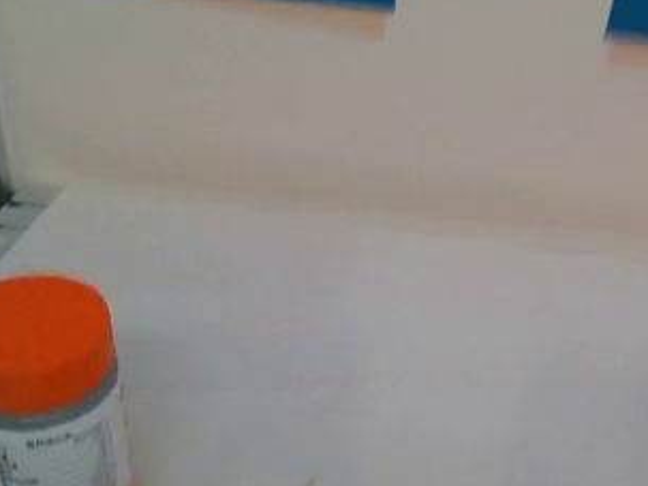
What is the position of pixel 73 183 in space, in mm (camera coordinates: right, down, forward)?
(-170, -40, 596)

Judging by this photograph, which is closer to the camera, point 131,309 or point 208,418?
point 208,418

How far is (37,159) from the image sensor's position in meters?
0.59

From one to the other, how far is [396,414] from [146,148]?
10.79 inches

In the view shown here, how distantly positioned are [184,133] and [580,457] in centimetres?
32.8

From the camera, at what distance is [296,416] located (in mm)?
393

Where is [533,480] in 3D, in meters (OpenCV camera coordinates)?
(0.094, 0.106, 0.363)

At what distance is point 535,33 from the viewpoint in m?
0.49

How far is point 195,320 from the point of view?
1.484 feet

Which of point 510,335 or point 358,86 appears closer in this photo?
point 510,335

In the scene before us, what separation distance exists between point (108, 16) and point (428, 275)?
250 mm

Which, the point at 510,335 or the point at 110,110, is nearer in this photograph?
the point at 510,335

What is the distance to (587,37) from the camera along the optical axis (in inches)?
19.27

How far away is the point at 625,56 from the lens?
1.611 ft

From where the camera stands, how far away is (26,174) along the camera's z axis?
599mm

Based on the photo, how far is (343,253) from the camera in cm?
51.0

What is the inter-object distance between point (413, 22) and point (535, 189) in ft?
0.43

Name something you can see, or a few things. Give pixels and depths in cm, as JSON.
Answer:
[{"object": "bottle", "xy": [39, 427], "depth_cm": 27.3}]
